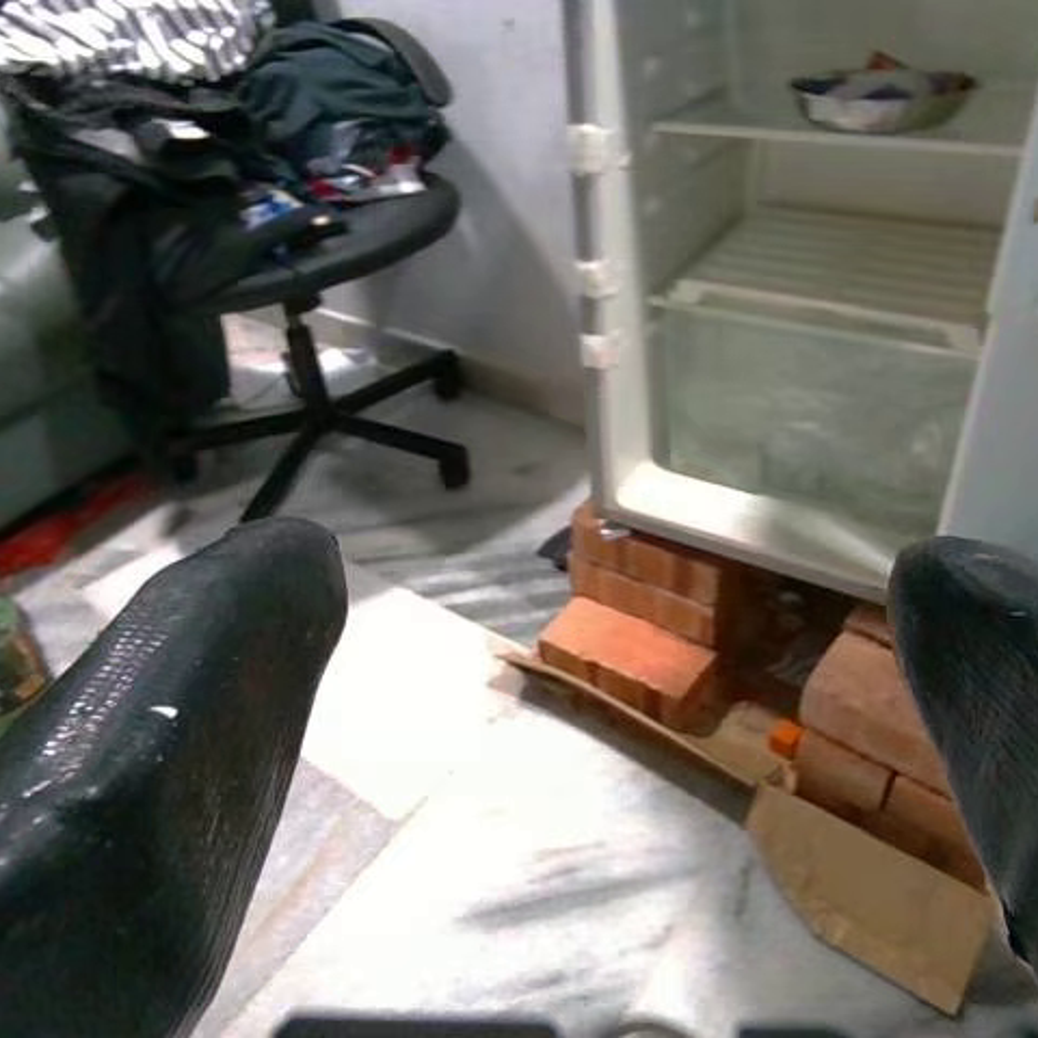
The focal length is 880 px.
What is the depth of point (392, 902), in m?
0.857
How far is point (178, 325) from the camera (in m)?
1.062
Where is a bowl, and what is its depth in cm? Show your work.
Pixel: (885, 94)
Endpoints: (796, 101), (967, 101)
Span in the image = 967 - 796 = 171 px
Real span ≈ 13.5 cm
Distance = focal length × real span / span in the image = 880 × 13.5 / 171 = 69.5 cm
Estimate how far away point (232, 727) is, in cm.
6.9
